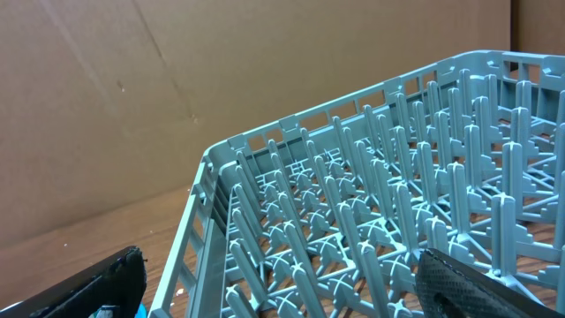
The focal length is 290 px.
What's the distance to point (415, 85) from the camera position (centimeters)? No need to be exact. Just the number. Answer: 49
How far is point (421, 29) away from point (479, 53) (centimeters)? No need to be exact. Just the number. Answer: 13
Now determine: point (421, 29) or point (479, 53), which is farther from the camera? Answer: point (421, 29)
